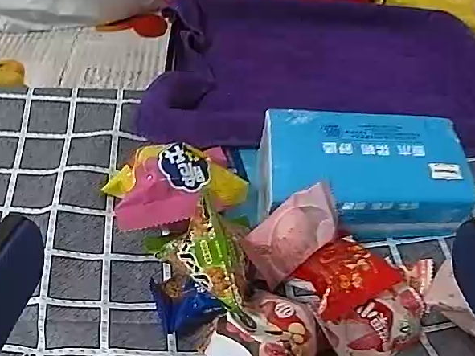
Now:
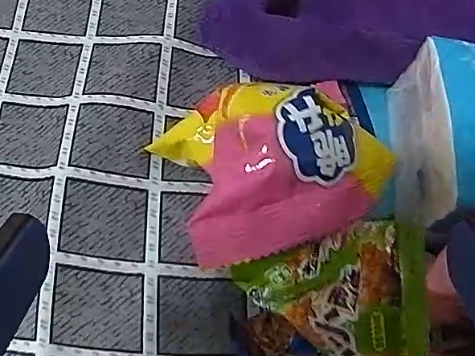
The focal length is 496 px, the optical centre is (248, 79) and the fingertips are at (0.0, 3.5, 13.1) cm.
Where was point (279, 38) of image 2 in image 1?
[183, 124]
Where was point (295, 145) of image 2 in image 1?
[168, 170]
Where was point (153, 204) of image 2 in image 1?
[108, 223]
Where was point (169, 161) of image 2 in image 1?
[116, 198]
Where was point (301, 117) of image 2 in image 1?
[172, 156]
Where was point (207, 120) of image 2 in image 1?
[131, 168]
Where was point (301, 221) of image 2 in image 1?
[175, 210]
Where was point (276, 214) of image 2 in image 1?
[158, 207]
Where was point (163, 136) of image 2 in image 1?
[111, 182]
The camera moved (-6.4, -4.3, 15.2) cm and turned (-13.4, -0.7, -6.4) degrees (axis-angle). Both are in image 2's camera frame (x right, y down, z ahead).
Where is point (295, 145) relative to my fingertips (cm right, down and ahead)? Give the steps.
Same point in image 1: (168, 170)
Lens distortion: small
Corrected for the turn = (168, 170) rotated by (13.4, 0.7, 6.4) degrees = (172, 44)
Parallax in x = 172 - 295 = -123 px
Pixels from centre = 172 - 248 = -76 px
Depth = (focal length * move right - pixels from centre * move ahead) / parallax = (496 * (-6.4) - (-76) * 15.2) / (-123) = (-3174.4 - (-1155.2)) / (-123) = -2019.2 / (-123) = 16.4 cm
Right of the camera = (x - centre x) * depth / focal length = (295 - 248) * 16.4 / 496 = 1.6 cm
Down from the camera = (y - centre y) * depth / focal length = (145 - 79) * 16.4 / 496 = 2.2 cm
From the fingertips = (right, down, depth) - fingertips = (1.6, 2.2, 16.4) - (0.0, 3.5, 13.1) = (1.6, -1.3, 3.3) cm
Between the fingers? no
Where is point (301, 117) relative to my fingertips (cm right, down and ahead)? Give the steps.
Same point in image 1: (172, 156)
Lens distortion: small
Corrected for the turn = (172, 156) rotated by (13.4, 0.7, 6.4) degrees = (177, 31)
Parallax in x = 177 - 301 = -124 px
Pixels from centre = 177 - 248 = -71 px
Depth = (focal length * move right - pixels from centre * move ahead) / parallax = (496 * (-6.4) - (-71) * 15.2) / (-124) = (-3174.4 - (-1079.2)) / (-124) = -2095.2 / (-124) = 16.9 cm
Right of the camera = (x - centre x) * depth / focal length = (301 - 248) * 16.9 / 496 = 1.8 cm
Down from the camera = (y - centre y) * depth / focal length = (117 - 79) * 16.9 / 496 = 1.3 cm
From the fingertips = (right, down, depth) - fingertips = (1.8, 1.3, 16.9) - (0.0, 3.5, 13.1) = (1.8, -2.2, 3.8) cm
Between the fingers? no
